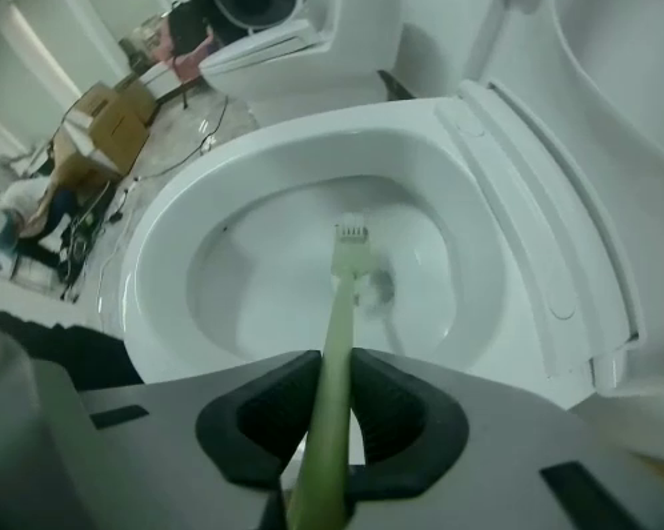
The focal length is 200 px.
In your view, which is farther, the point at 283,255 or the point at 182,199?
the point at 283,255

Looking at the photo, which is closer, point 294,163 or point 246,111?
point 294,163

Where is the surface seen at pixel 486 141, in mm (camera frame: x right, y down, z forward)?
(165, -131, 160)

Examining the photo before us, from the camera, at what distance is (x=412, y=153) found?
0.217 metres

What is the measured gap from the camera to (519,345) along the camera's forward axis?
0.371ft

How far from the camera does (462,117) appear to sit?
0.576ft

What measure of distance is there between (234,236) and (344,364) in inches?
12.23

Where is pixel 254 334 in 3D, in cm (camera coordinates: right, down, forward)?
(-12.5, 11.3, 30.6)

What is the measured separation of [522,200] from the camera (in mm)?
133

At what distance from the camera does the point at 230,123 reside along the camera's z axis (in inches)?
38.99

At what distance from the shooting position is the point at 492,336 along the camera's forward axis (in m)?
0.125

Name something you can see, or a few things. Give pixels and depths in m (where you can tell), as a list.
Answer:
- white toilet bowl (248, 192): 0.262 m
- pale green toilet brush (339, 300)

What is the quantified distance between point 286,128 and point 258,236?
0.190m

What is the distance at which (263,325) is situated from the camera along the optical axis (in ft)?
1.054

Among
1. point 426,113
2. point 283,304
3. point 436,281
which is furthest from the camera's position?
point 283,304

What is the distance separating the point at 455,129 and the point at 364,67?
0.586 m

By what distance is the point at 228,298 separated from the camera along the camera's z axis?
317 millimetres

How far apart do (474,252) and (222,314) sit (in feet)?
1.177
